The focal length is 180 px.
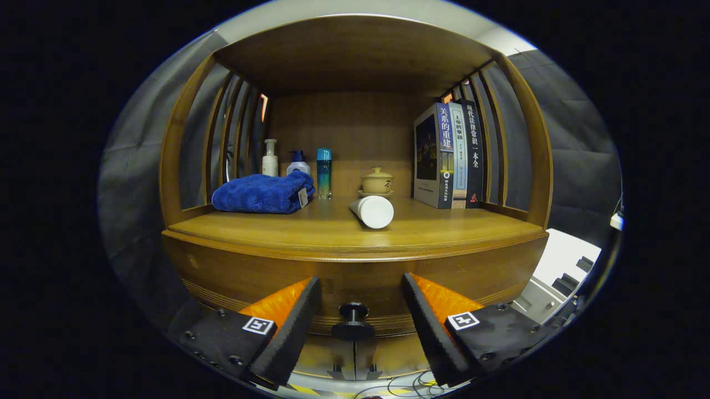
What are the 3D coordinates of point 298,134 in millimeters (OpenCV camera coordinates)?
(-189, -256, 501)

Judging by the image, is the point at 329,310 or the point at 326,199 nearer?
the point at 329,310

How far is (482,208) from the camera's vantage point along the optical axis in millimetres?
325

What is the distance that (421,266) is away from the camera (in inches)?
5.85

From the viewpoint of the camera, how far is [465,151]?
30.9cm

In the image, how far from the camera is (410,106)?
1.579 ft

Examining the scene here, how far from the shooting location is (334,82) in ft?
1.356

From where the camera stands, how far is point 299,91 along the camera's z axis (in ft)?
1.459

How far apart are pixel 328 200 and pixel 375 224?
10.82 inches

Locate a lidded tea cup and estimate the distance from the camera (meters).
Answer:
[377, 181], 0.447 meters

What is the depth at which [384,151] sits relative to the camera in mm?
512

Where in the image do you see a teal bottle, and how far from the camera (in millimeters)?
(324, 172), 482 millimeters

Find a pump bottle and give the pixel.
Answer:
(270, 159)

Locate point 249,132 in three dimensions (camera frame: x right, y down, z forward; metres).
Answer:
(-0.312, -0.243, 0.406)

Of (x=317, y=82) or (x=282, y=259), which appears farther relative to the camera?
(x=317, y=82)

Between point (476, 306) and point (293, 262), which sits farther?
point (293, 262)

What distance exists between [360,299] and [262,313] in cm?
9.6

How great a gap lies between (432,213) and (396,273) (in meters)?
0.179

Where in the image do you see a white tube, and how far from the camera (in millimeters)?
(373, 211), 200 millimeters

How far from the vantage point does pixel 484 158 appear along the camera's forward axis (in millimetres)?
306

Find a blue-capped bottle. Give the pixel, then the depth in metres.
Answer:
[298, 162], 0.468 metres

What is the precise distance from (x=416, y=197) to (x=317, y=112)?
1.384 ft

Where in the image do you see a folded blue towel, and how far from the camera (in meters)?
(262, 193), 0.288 meters
